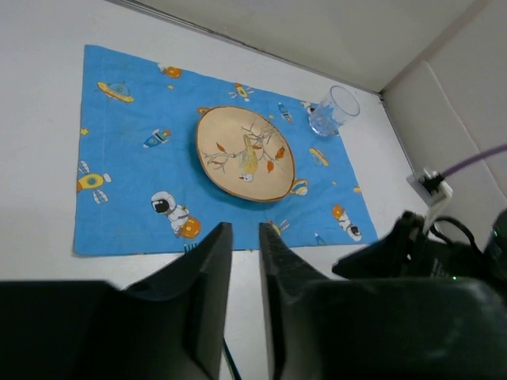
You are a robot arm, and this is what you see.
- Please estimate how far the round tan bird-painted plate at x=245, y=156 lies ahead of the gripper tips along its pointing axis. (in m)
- Looks like 0.325m.
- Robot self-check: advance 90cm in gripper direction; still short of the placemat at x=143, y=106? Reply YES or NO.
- NO
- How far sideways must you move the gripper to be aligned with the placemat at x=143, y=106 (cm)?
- 17.7cm to the left to line up with the placemat at x=143, y=106.
